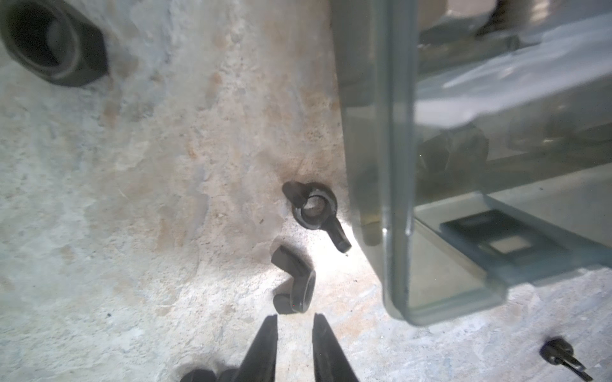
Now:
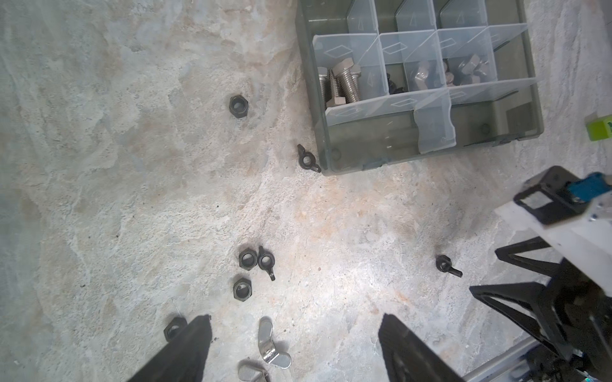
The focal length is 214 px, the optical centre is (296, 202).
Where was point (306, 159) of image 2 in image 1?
[315, 198]
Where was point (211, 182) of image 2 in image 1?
[75, 276]
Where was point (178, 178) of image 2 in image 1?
out of view
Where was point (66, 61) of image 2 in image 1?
out of view
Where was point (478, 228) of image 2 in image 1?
out of view
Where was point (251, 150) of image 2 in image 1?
[157, 188]
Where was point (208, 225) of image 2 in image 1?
[105, 349]
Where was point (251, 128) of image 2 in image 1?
[137, 122]
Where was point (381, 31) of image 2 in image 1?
out of view
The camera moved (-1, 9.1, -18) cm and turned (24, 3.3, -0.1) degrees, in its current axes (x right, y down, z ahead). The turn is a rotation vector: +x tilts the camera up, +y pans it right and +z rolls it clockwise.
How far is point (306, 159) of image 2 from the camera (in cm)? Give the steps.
In image 1: (315, 198)
Lens distortion: small
Corrected for the turn = (315, 198) rotated by (-24, -3.3, 0.1) degrees = (303, 292)
Parallax in y = 292 - 159 = 133 px
Pixels from centre = 292 - 202 = 90 px
Depth = (focal length × move down - pixels from centre × move ahead) / parallax = (214 × 9.1 - 90 × (-18)) / 133 = (1947.4 - (-1620)) / 133 = 3567.4 / 133 = 26.8 cm
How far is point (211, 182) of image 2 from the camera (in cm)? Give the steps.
In image 1: (75, 276)
Lens distortion: small
Corrected for the turn = (75, 276) rotated by (-24, -3.3, 0.1) degrees = (-29, 414)
Parallax in x = -29 - 211 = -240 px
Pixels from centre = -29 - 296 = -325 px
Depth = (focal length × move right - pixels from centre × move ahead) / parallax = (214 × (-1) - (-325) × (-18)) / (-240) = (-214 - 5850) / (-240) = -6064 / (-240) = 25.3 cm
